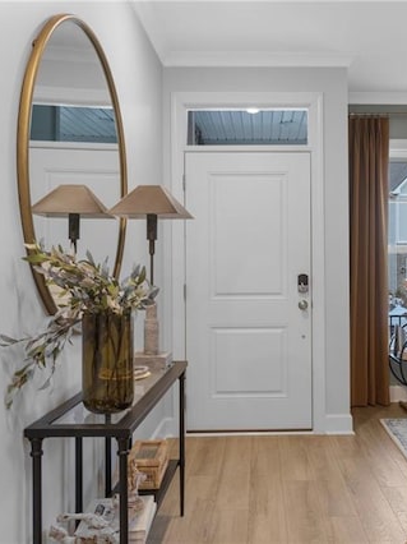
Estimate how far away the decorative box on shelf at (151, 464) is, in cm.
219.7
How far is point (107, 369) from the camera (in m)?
1.503
